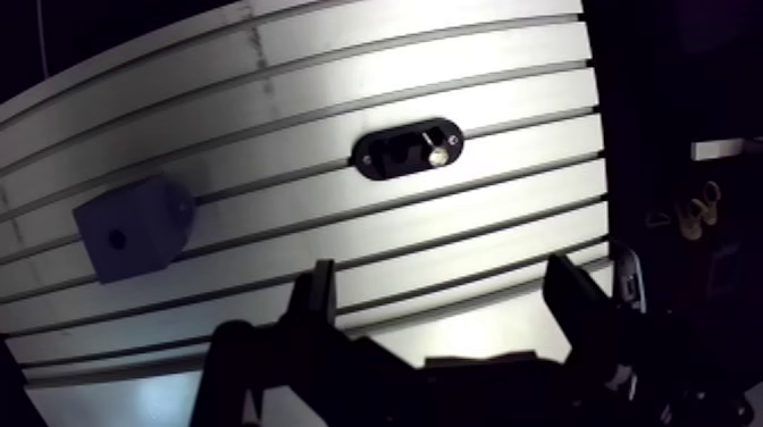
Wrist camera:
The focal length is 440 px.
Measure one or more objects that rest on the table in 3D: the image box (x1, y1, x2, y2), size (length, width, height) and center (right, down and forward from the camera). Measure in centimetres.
- purple block: [74, 176, 195, 284]; [9.4, 7.6, 7.1]; [-22.2, 0.7, 36.0] cm

